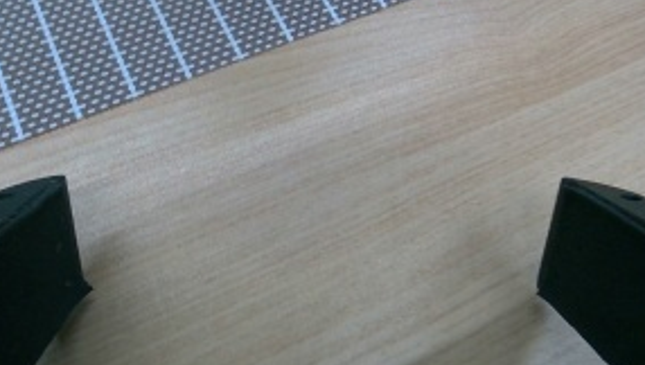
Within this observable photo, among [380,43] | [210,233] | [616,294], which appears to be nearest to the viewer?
[616,294]

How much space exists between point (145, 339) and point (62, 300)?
0.021 m

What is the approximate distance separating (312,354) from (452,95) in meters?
0.069

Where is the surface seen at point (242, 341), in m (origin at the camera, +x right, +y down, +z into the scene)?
(-0.016, 0.031, 0.093)

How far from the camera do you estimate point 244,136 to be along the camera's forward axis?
0.361 feet

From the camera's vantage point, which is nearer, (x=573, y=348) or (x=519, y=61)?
(x=573, y=348)

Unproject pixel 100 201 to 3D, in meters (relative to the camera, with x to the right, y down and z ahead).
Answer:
(-0.047, 0.004, 0.100)

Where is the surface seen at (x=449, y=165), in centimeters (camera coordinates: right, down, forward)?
(2.8, -0.4, 11.4)

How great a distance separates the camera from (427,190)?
11.1cm

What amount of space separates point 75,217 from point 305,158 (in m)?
0.051

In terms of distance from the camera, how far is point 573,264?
8.4cm

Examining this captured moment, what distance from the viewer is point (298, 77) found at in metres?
0.117

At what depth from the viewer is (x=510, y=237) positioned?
109 millimetres

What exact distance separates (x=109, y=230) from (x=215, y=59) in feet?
0.154

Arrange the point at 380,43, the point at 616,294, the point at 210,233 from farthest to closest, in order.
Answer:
the point at 380,43 > the point at 210,233 > the point at 616,294

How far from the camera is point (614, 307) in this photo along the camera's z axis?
77 mm

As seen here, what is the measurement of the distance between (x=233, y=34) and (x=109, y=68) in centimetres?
3.0

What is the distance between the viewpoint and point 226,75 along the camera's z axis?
0.378ft

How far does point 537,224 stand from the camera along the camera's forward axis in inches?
4.37

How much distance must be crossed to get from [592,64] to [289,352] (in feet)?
0.337

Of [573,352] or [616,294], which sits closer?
[616,294]

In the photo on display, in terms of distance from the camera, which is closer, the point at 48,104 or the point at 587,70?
the point at 48,104

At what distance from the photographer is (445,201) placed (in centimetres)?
11.0
